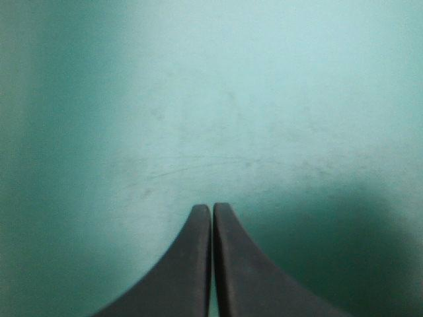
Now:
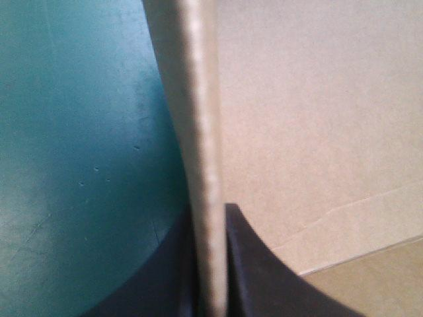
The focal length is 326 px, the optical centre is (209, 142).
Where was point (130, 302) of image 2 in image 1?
on the gripper
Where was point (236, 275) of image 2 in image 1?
on the gripper
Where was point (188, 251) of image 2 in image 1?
on the gripper
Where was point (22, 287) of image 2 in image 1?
out of view
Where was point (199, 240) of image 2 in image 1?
on the gripper
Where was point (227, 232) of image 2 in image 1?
on the gripper
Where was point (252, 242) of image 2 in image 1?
on the gripper
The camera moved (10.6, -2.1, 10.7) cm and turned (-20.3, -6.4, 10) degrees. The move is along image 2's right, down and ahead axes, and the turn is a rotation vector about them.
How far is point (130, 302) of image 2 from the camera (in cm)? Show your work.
In image 1: it moves with the camera, so can't triangulate
Depth by eye ~ 6.3 cm
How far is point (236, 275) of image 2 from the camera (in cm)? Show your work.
In image 1: it moves with the camera, so can't triangulate
Depth by eye ~ 7.4 cm
